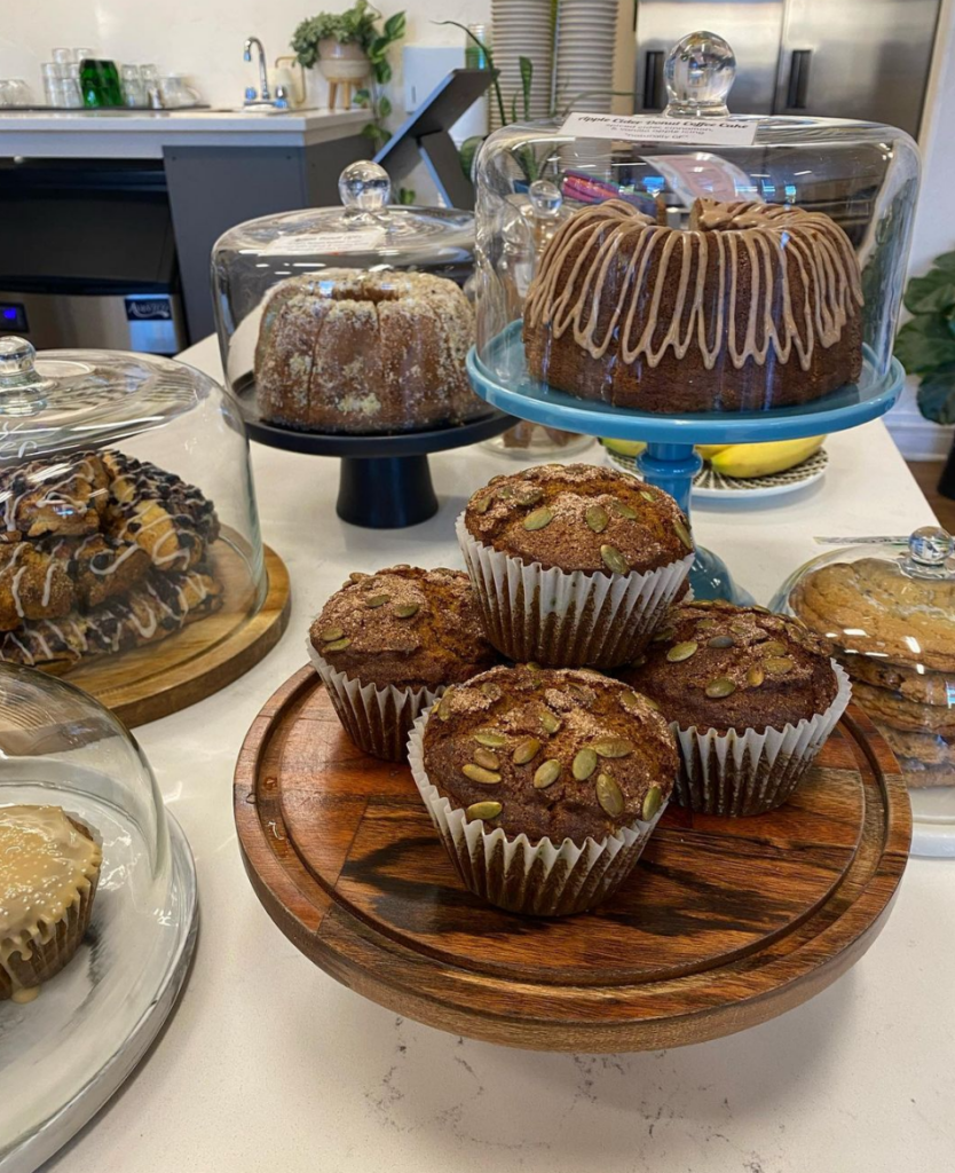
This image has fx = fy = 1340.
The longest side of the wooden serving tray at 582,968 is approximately 29 centimetres.
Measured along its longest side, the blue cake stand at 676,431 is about 24 centimetres.
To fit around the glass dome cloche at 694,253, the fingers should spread 26 centimetres.
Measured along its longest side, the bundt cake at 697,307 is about 19 centimetres.
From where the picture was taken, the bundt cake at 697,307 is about 76 centimetres away.
